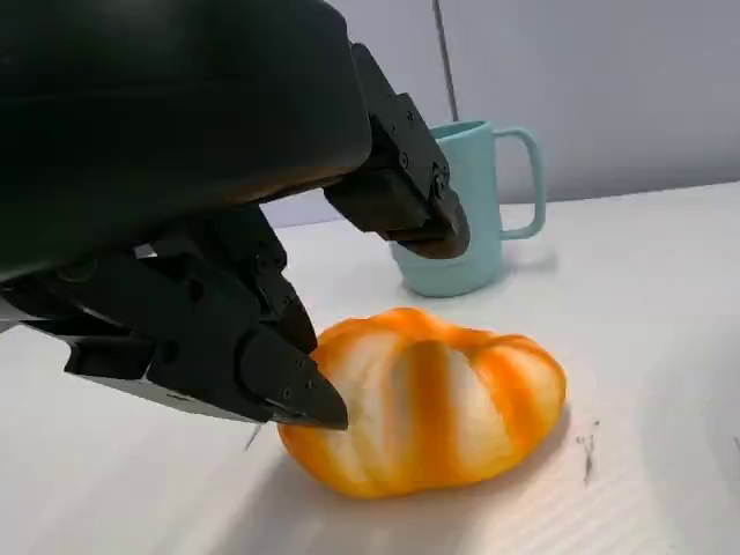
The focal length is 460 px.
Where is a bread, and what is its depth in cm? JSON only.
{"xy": [428, 399], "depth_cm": 13.9}
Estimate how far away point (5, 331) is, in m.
0.47
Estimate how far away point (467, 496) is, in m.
0.15
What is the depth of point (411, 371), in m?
0.14
